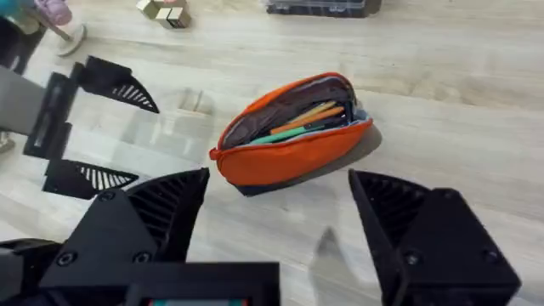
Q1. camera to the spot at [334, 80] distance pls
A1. 15.9 inches

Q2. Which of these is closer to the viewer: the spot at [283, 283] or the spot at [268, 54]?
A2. The spot at [283, 283]

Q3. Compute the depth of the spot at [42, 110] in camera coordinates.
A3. 14.2 inches

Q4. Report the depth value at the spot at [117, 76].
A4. 16.3 inches

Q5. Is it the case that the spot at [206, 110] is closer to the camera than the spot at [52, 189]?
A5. No

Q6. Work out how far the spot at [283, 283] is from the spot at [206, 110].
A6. 12.9 inches

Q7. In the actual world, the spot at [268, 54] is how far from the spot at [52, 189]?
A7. 15.5 inches

